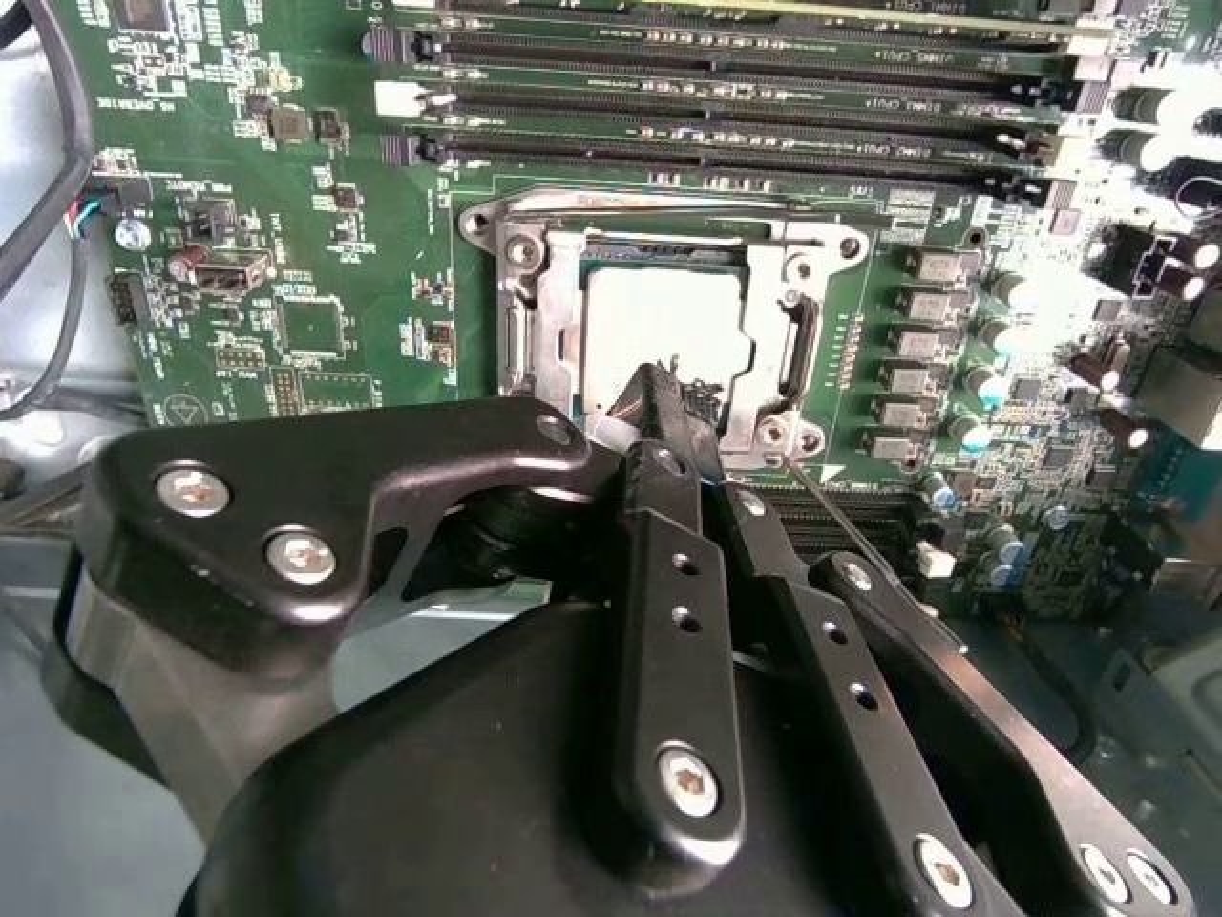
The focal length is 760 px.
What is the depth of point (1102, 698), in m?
0.21
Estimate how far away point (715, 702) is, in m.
0.07
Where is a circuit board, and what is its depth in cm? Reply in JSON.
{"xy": [316, 167], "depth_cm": 18.2}
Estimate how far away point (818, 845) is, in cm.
7.0
